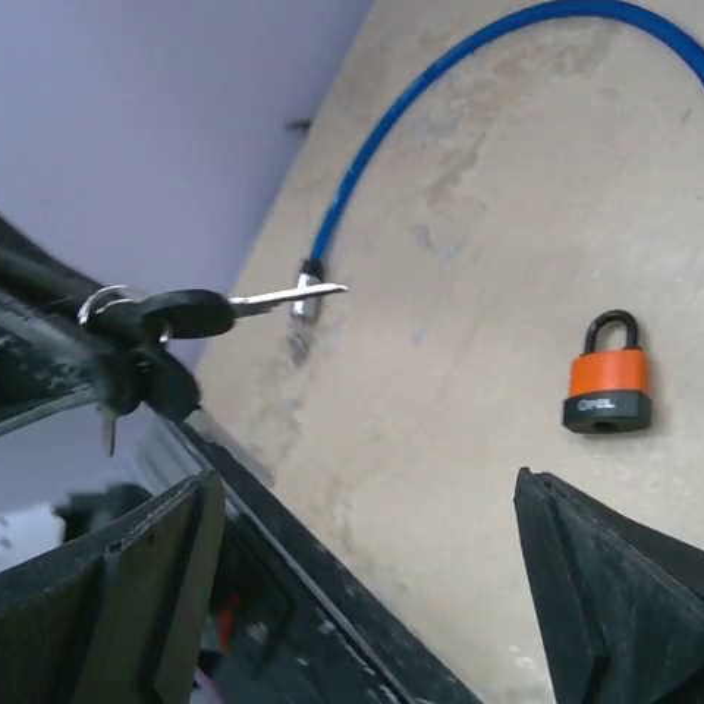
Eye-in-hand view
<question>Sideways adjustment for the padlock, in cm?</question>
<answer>12.3 cm to the right</answer>
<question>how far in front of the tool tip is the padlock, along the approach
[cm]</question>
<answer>13.1 cm</answer>
